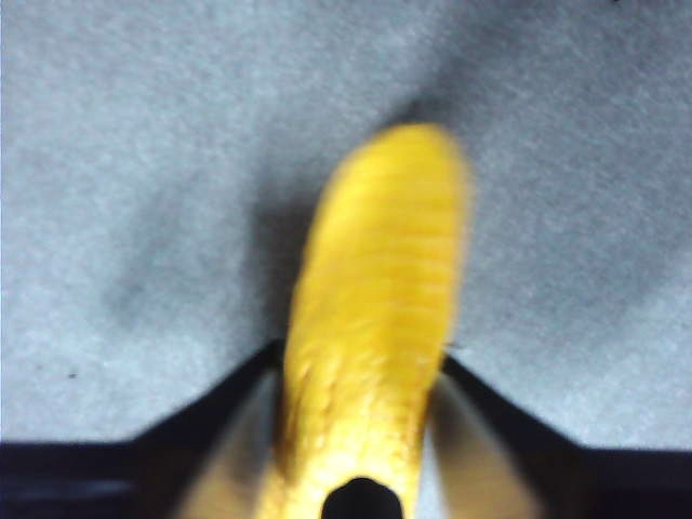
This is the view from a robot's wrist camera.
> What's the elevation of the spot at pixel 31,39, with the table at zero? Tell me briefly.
Measured up from the table, the spot at pixel 31,39 is at 0 cm.
